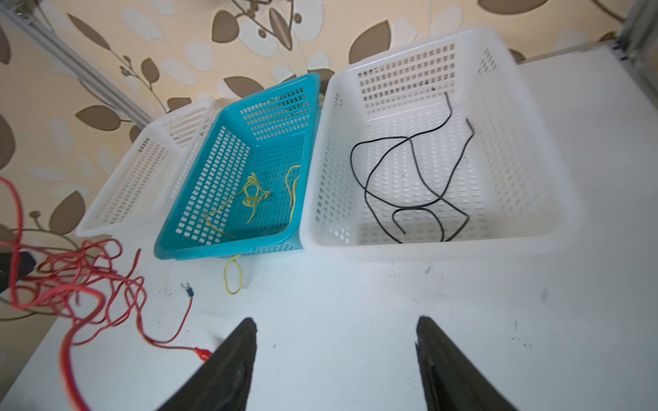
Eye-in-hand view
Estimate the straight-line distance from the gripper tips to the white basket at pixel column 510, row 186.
275 millimeters
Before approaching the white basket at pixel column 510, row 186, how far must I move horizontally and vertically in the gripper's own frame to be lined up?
right 204 millimeters; down 21 millimeters
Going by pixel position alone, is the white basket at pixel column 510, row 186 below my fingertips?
no
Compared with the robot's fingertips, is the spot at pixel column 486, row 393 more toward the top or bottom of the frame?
bottom
